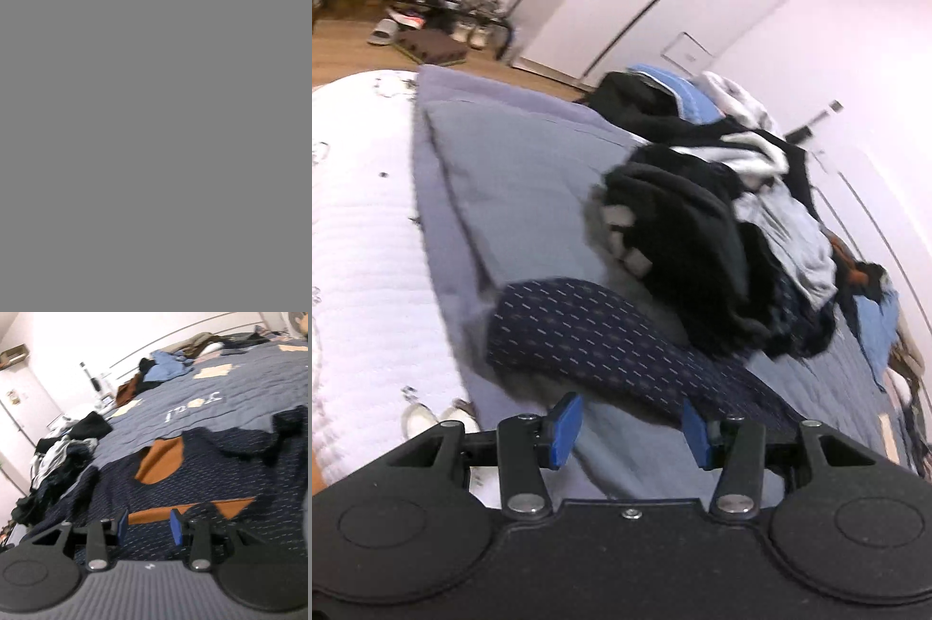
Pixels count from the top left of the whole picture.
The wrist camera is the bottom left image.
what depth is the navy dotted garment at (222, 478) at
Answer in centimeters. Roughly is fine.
26 cm
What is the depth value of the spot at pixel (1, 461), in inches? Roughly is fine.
61 in
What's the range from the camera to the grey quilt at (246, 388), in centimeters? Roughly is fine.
45 cm
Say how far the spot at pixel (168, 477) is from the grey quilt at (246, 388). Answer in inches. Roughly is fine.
16 in
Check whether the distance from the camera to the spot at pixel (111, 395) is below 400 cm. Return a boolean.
true
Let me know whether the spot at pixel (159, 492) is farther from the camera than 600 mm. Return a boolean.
false
